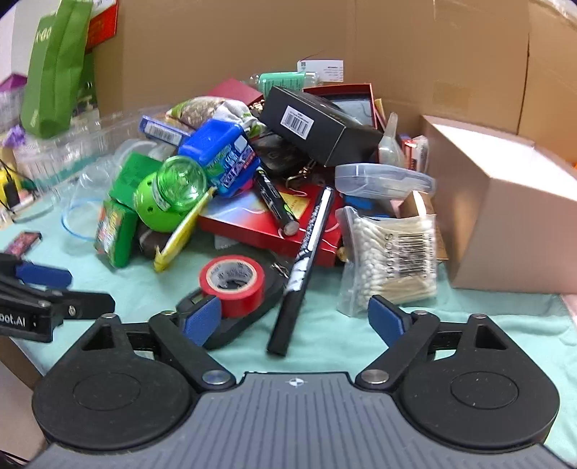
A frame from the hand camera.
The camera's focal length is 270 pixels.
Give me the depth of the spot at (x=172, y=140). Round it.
About 25cm.
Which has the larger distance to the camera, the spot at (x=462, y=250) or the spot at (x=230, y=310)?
The spot at (x=462, y=250).
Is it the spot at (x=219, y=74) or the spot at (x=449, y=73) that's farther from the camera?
The spot at (x=219, y=74).
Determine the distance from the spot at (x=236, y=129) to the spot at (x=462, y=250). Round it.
About 24cm.
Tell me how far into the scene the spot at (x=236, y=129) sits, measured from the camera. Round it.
About 23cm.
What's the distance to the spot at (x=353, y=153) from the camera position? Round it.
About 26cm.
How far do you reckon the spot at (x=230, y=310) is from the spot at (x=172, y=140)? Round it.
About 19cm.
